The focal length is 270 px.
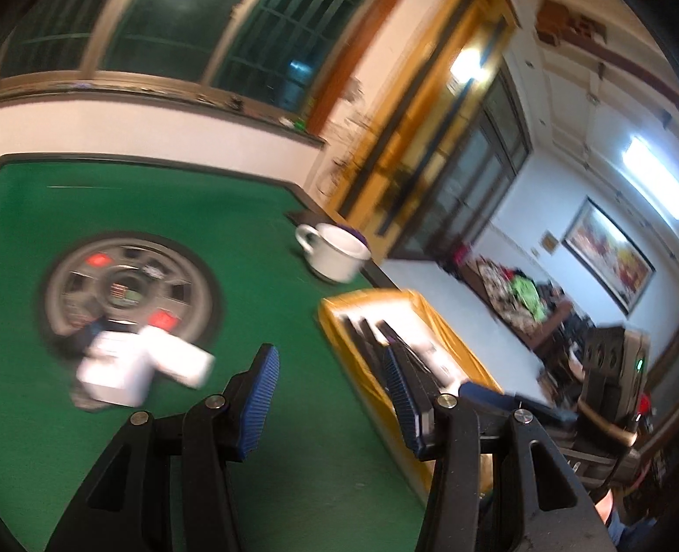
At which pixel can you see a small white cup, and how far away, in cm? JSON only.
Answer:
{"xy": [339, 254], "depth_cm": 38.5}

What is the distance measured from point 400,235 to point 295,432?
8.740 feet

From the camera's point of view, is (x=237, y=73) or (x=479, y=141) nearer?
(x=237, y=73)

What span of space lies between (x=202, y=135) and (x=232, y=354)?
3.845ft

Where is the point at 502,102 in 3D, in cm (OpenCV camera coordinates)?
(178.7, -188.0, 208.6)

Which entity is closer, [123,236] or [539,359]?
[123,236]

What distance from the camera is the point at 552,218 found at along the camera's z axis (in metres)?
3.22

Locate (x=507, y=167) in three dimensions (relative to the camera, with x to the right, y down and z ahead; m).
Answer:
(2.451, -1.570, 3.130)

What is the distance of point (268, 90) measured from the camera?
1.18m

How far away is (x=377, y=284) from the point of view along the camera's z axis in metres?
0.49

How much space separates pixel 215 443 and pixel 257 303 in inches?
10.33

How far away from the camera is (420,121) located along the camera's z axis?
132.6cm

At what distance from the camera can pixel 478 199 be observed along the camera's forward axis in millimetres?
3224

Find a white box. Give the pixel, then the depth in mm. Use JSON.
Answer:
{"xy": [116, 373], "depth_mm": 119}

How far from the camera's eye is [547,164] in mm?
3148

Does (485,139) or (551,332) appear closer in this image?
(485,139)

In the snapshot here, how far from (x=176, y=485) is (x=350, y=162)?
1.74 metres

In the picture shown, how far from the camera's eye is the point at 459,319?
2565 mm

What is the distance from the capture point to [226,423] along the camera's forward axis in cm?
6.6
